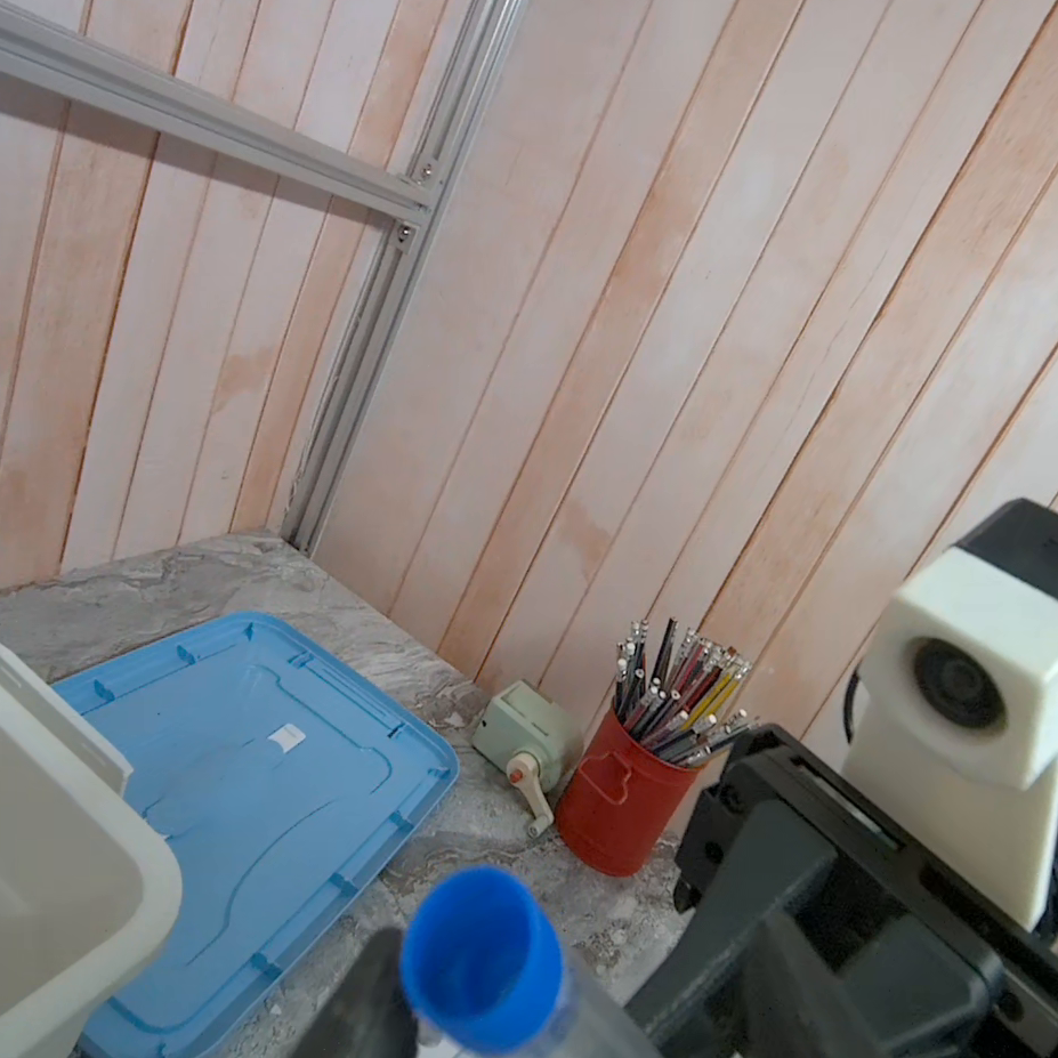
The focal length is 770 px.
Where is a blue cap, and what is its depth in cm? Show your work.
Position in the image: (483, 950)
Edge pixels: (419, 908), (554, 1012)
Apparent size = sqrt((554 - 419)^2 + (1012 - 908)^2) = 170 px
Real size ≈ 1.8 cm
Depth = focal length * real size / apparent size = 770 * 1.8 / 170 = 8.2 cm
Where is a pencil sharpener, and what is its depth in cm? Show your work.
Position in the image: (529, 736)
Edge pixels: (504, 773), (576, 726)
Apparent size = sqrt((576 - 504)^2 + (773 - 726)^2) = 86 px
Real size ≈ 7.5 cm
Depth = focal length * real size / apparent size = 770 * 7.5 / 86 = 67.2 cm
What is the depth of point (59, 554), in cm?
63.5
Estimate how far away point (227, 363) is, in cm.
70.3
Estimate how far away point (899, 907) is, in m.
0.169
